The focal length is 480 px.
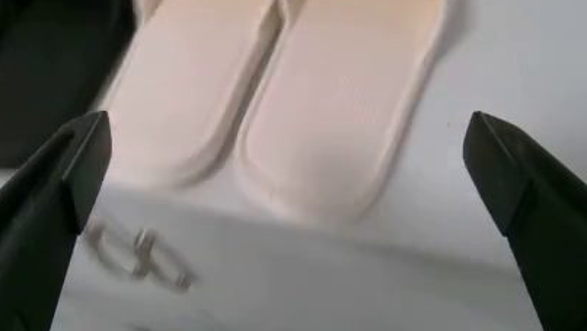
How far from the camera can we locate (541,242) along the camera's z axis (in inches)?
3.87

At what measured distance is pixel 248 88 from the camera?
0.30m

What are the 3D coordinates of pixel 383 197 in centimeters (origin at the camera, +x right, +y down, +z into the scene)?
(4.7, 1.7, 25.6)

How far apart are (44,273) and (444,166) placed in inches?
8.70

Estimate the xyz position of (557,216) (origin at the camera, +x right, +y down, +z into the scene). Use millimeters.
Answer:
(49, 9, 92)

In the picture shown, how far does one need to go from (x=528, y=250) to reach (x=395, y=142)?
0.17 m

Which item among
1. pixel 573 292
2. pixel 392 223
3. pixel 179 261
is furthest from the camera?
pixel 179 261

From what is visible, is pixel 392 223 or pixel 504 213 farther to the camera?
pixel 392 223

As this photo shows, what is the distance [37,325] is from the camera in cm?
8.2

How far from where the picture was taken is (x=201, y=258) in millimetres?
361

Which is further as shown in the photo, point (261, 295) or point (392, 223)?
point (261, 295)

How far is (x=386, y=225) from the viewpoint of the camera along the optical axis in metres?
0.25

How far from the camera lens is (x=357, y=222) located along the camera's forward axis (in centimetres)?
25.0

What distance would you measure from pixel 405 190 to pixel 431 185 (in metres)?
0.01

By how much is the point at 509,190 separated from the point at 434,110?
18.3 centimetres

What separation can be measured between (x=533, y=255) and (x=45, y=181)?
0.10 metres

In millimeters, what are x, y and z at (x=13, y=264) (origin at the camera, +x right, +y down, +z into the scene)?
(-45, 16, 73)

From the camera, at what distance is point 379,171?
0.26 meters

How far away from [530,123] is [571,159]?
1.13 inches

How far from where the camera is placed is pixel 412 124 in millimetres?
280

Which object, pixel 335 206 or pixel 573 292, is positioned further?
pixel 335 206

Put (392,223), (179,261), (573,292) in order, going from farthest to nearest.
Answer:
(179,261) → (392,223) → (573,292)

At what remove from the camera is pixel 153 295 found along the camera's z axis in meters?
0.54
